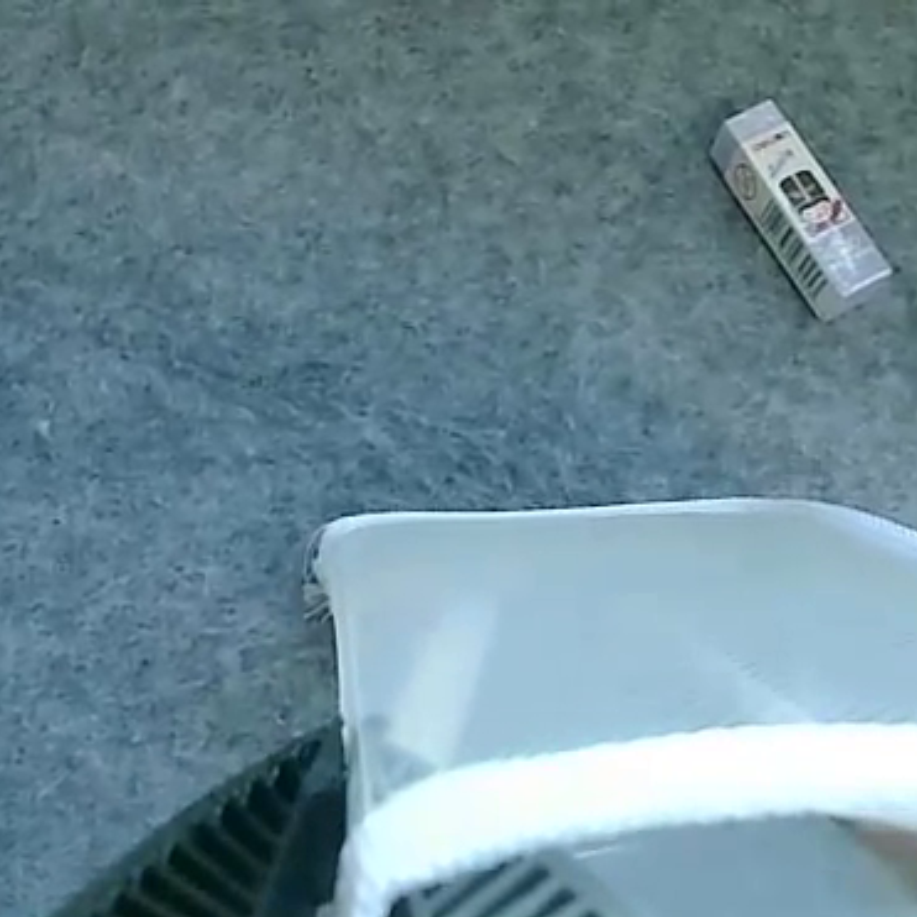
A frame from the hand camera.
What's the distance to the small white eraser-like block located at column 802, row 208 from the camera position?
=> It's 0.291 m away.
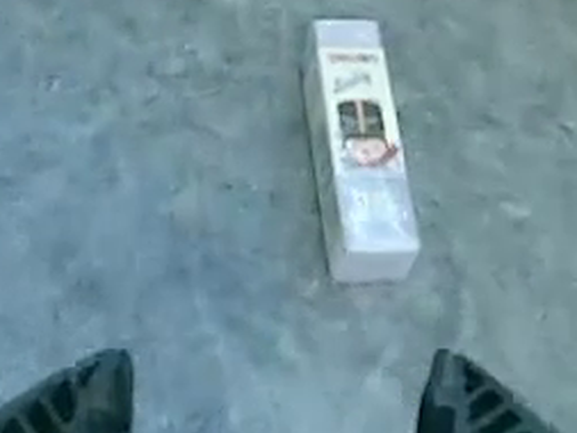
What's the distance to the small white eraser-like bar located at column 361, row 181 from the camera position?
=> It's 0.222 m away.
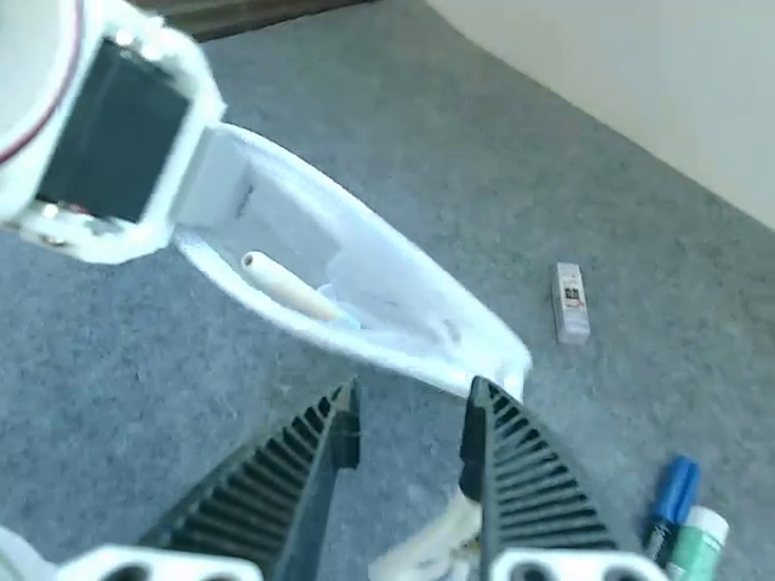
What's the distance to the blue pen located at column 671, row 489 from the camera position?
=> It's 0.294 m away.
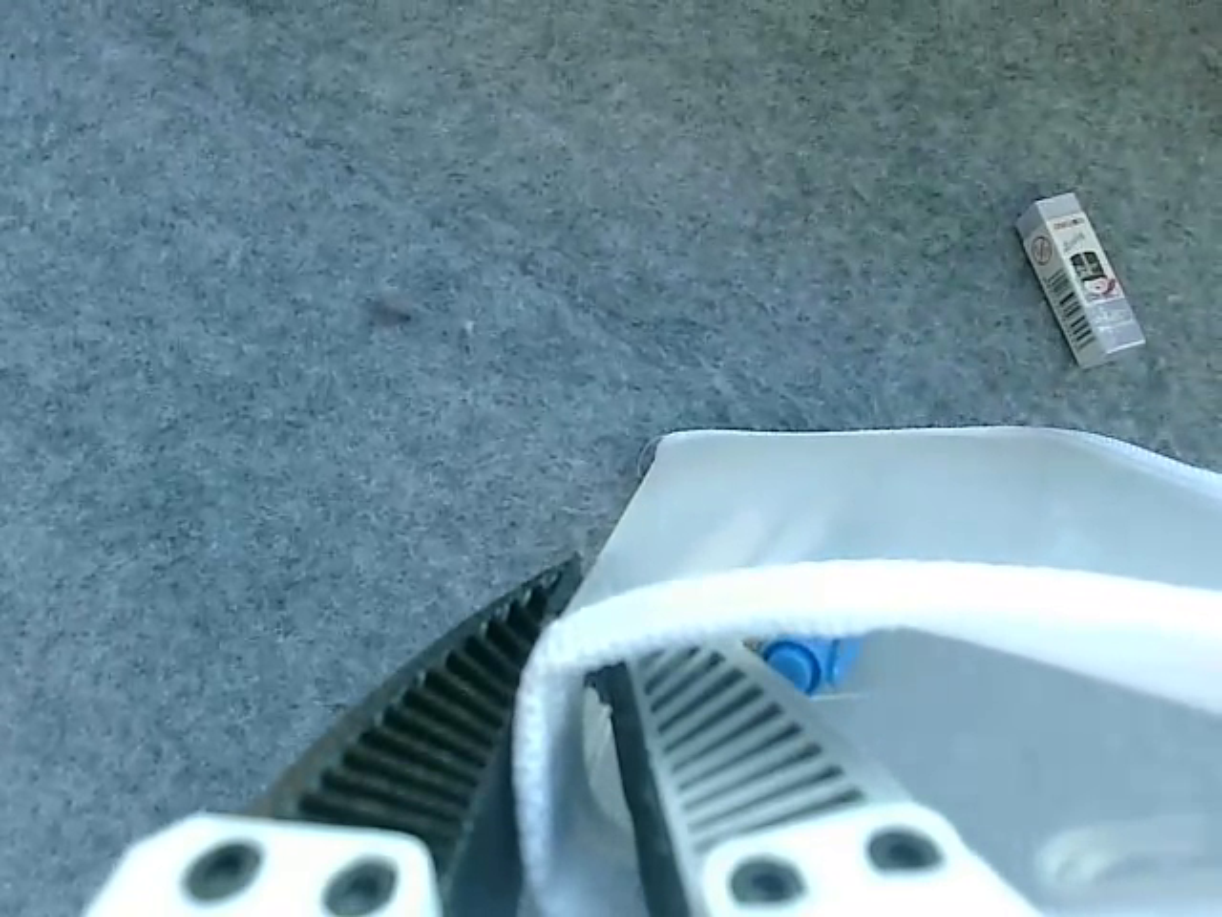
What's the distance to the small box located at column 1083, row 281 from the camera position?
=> It's 0.287 m away.
